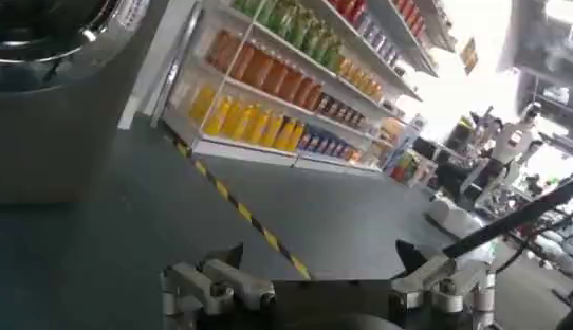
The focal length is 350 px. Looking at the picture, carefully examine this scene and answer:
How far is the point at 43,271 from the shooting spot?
31.84 inches

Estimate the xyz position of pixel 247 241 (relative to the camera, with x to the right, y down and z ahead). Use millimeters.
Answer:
(-147, 296, 1363)

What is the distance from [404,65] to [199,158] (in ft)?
7.848

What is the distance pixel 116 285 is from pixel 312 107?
1.805 meters

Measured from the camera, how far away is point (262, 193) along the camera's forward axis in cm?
186.4

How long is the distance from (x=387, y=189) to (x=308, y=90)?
1.938m

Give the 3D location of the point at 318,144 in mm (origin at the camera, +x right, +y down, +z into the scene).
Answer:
(262, -164, 2799)

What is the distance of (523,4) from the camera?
468.4cm

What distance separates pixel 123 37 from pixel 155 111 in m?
1.097

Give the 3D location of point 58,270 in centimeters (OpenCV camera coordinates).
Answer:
(-52.5, 24.2, 83.0)

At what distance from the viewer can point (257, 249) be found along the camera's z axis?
1.351 m

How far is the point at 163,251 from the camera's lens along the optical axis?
1075mm

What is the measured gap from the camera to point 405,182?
183.05 inches

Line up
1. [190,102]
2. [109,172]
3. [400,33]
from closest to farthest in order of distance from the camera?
[109,172] < [190,102] < [400,33]

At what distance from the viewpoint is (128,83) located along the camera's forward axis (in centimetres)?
94.4

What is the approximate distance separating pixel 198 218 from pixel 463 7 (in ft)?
12.099

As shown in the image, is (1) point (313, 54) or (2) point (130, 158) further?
(1) point (313, 54)

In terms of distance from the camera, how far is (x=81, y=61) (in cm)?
77.3

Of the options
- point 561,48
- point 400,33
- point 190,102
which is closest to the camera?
point 190,102

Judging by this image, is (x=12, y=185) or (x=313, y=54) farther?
(x=313, y=54)

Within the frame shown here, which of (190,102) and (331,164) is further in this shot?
(331,164)

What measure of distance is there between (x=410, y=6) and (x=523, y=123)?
1.609 m

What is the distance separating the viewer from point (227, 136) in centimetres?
196.1
